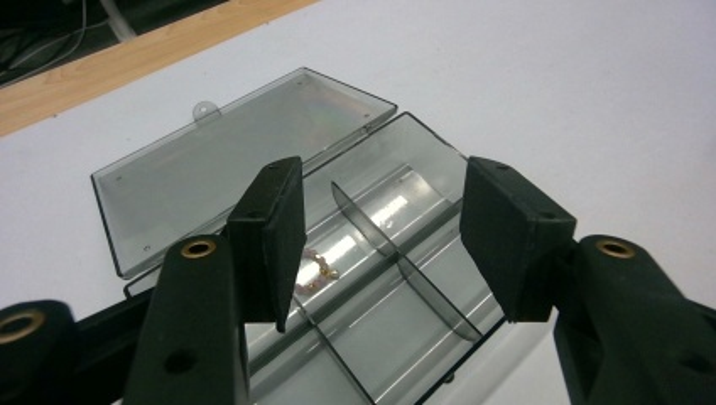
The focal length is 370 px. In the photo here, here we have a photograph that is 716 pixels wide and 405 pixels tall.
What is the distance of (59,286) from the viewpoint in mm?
219

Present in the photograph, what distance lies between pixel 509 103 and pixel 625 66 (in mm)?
123

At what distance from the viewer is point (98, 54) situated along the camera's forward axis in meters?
0.364

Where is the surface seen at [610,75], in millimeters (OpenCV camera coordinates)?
(219, -111, 316)

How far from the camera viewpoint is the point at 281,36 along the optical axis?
13.91 inches

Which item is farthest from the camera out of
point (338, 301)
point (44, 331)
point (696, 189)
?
point (696, 189)

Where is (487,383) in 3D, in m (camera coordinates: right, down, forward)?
(0.066, 0.093, 0.187)

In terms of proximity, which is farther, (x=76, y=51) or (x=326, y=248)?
(x=76, y=51)

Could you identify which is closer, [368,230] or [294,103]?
[368,230]

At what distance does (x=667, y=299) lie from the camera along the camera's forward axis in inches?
2.40

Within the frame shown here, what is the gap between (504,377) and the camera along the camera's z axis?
189 millimetres

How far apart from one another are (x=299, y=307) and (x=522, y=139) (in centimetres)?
20.5

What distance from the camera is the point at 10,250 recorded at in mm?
233

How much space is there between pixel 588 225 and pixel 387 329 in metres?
0.149

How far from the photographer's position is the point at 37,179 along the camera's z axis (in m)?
0.263

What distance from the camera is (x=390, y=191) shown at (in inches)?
9.81

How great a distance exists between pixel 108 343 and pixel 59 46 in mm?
1874
